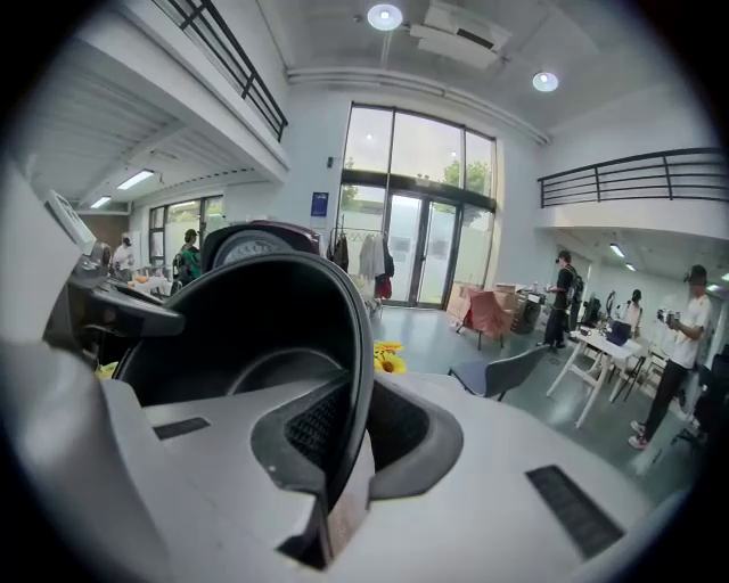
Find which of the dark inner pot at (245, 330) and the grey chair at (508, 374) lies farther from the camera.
grey chair
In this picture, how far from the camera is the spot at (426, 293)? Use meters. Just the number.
3.656
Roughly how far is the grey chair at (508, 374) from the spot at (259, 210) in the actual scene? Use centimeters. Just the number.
403.2
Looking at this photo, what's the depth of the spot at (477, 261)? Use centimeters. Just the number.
352.5
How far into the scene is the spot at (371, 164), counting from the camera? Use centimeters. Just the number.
296.8
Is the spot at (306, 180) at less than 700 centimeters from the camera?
yes
